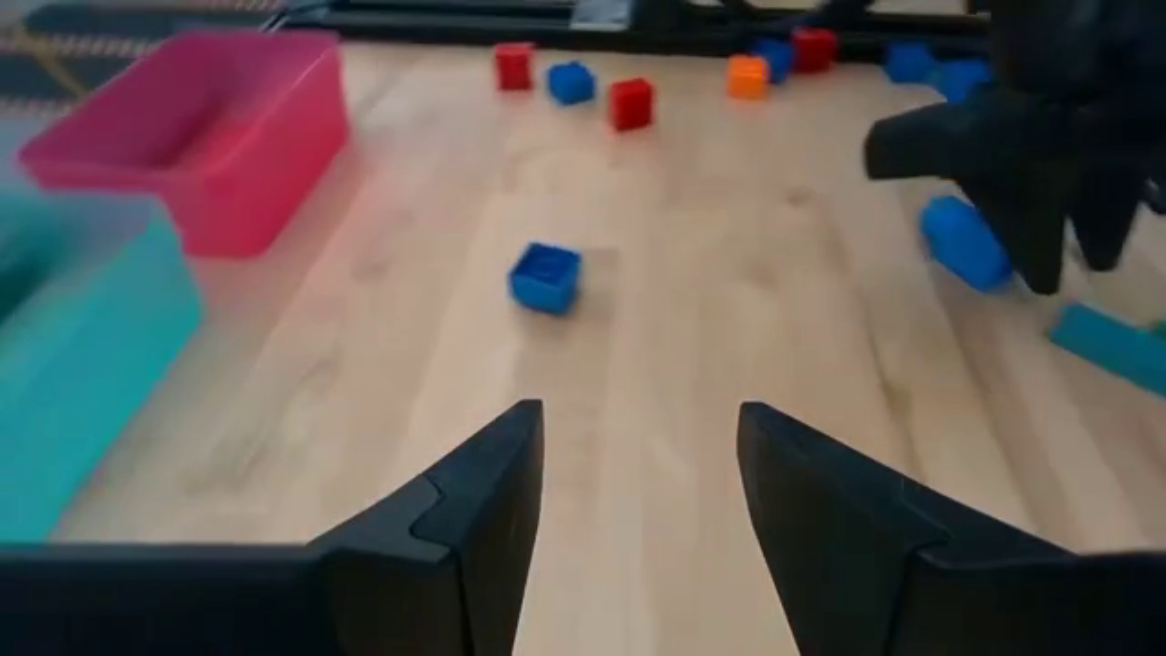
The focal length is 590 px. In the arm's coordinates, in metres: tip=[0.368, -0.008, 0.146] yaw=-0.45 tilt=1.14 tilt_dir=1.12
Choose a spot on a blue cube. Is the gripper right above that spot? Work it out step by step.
Blue cube: pixel (543, 276)
Spot straight below the gripper: below the picture
Offset right in the picture ≈ -0.036 m
Offset up in the picture ≈ 0.191 m
Picture right, in the arm's axes = (cos(yaw), sin(yaw)) = (cos(-0.45), sin(-0.45)) = (0.900, -0.435)
Picture up, in the arm's axes = (-sin(yaw), cos(yaw)) = (0.435, 0.900)
Move = offset right × picture right + offset up × picture up = -0.036 × (0.900, -0.435) + 0.191 × (0.435, 0.900) = (0.051, 0.188) m
New position = tip + move = (0.368, -0.008) + (0.051, 0.188) = (0.419, 0.180) m
Distance to move = √(0.051² + 0.188²) = 0.195 m
Lined up (within 0.02 m)? 0.195 ≥ 0.02, so no
